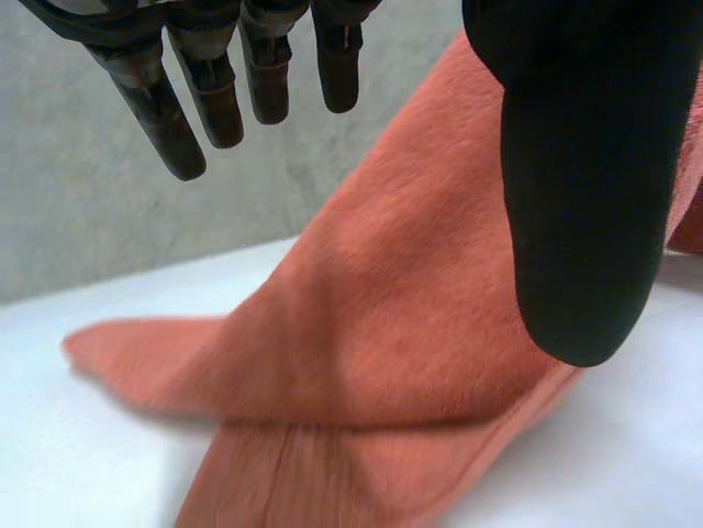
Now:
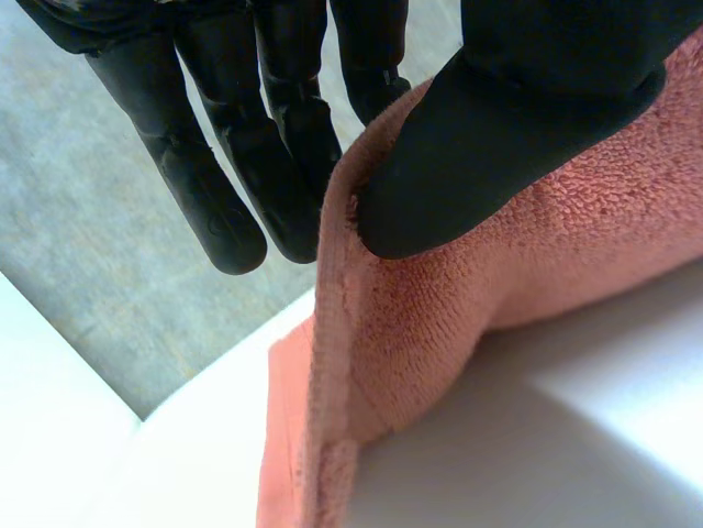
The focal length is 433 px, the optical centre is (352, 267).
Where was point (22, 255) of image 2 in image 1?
out of view
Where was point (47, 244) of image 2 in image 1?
out of view
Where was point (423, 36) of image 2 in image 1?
[367, 103]
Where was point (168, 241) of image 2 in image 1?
[109, 232]
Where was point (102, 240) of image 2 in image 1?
[47, 221]
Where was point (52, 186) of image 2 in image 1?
[8, 165]
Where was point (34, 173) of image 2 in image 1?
out of view
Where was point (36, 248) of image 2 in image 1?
out of view
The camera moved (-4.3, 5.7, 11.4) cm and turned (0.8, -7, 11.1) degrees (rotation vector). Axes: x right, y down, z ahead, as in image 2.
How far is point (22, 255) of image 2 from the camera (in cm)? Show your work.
Match in image 1: out of view, so can't triangulate
Depth ~ 55.2 cm
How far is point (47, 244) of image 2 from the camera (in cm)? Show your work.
Match in image 1: out of view, so can't triangulate
Depth ~ 55.6 cm
